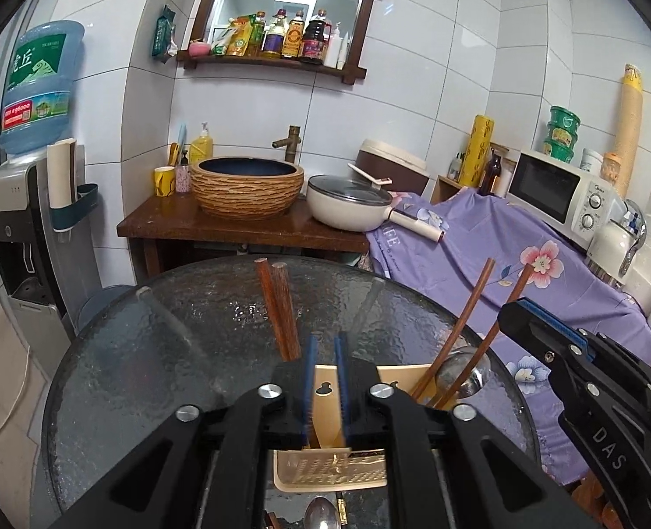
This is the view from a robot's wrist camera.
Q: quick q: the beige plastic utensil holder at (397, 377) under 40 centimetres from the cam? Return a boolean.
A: true
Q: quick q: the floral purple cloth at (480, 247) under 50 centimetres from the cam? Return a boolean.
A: false
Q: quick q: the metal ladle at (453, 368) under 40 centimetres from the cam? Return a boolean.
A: true
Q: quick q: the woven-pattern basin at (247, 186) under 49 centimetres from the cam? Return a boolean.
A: false
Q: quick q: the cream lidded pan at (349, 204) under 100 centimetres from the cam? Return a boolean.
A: true
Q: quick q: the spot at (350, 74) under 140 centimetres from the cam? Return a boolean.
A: true
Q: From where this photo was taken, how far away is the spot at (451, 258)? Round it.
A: around 77 centimetres
